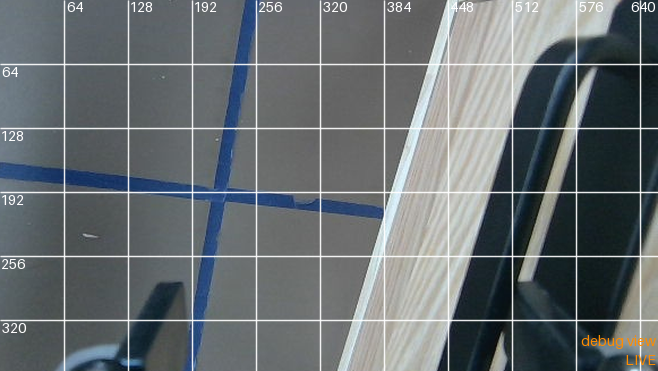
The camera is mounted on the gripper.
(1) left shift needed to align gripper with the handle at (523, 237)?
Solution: no
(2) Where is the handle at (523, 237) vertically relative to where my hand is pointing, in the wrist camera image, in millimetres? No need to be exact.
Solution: 27 mm up
